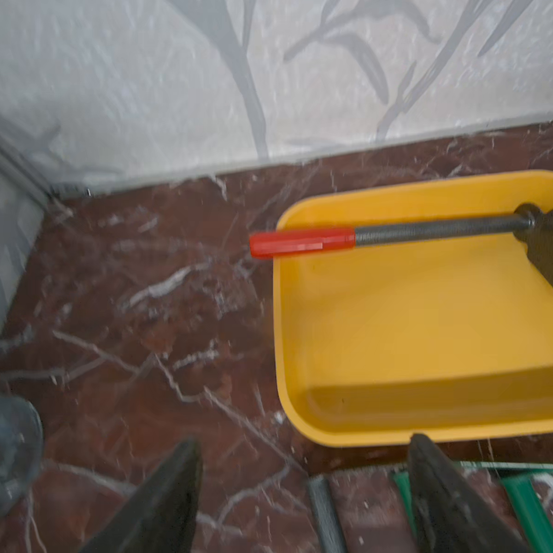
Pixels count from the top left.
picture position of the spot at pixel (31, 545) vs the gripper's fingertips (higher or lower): Lower
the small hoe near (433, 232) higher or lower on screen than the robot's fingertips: Higher
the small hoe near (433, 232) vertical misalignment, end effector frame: 1.2 in down
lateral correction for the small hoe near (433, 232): Right
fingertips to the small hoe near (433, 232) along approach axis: 10.7 in
